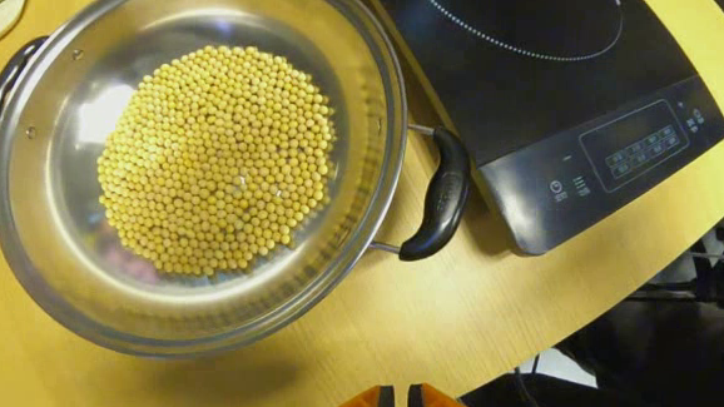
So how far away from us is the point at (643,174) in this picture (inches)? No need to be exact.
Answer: Estimated at 9 in.
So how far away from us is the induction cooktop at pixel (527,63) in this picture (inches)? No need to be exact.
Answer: Estimated at 10 in.
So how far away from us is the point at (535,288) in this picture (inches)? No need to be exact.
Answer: Estimated at 11 in.
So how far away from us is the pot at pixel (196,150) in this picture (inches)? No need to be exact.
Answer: Estimated at 11 in.
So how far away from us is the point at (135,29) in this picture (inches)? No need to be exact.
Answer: Estimated at 10 in.
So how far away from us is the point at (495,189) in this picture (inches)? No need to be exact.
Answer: Estimated at 9 in.
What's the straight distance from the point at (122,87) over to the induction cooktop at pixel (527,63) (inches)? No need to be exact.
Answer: It comes to 12 in.
